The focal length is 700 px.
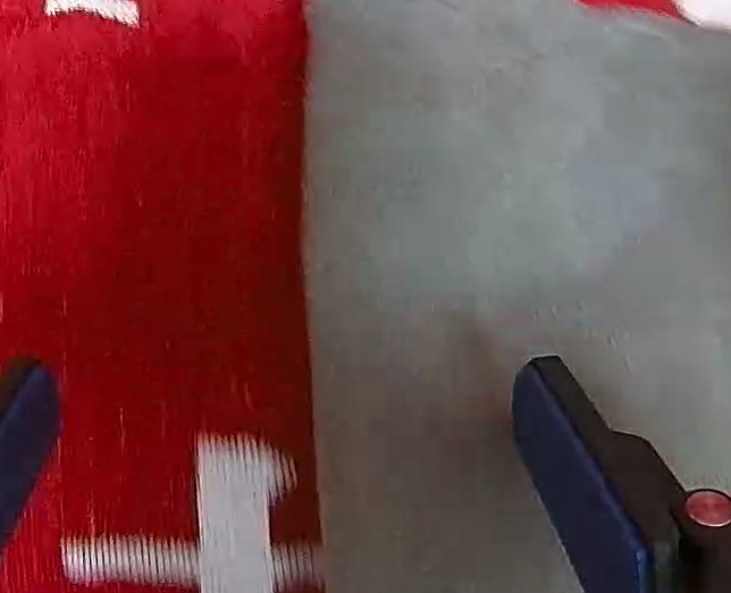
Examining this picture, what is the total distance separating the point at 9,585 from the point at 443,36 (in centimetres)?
17.6

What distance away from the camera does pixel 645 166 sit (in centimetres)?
16.1

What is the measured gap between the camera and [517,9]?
176 mm

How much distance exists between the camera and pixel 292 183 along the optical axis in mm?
183

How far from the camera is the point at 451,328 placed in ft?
0.46

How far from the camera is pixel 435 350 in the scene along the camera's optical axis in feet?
0.45

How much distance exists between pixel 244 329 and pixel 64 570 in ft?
0.25

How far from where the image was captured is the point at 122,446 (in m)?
0.16

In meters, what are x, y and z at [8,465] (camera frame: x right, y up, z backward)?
(-0.051, -0.027, -0.092)

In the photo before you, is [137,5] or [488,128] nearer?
[488,128]

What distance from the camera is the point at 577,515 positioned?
0.312 ft

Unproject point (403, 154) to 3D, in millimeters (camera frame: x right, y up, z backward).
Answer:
(8, 31, -150)

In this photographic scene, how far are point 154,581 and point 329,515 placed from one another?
0.05m

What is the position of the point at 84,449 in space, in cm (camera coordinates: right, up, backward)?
(-6.8, -4.0, -16.1)

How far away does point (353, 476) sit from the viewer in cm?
13.0

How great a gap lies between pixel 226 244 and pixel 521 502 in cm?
9.8

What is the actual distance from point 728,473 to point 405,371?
7.4cm

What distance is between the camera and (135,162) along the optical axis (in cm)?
18.3

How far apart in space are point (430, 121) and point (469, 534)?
0.290ft

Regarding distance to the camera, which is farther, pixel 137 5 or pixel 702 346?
pixel 137 5

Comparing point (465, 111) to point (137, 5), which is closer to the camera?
point (465, 111)
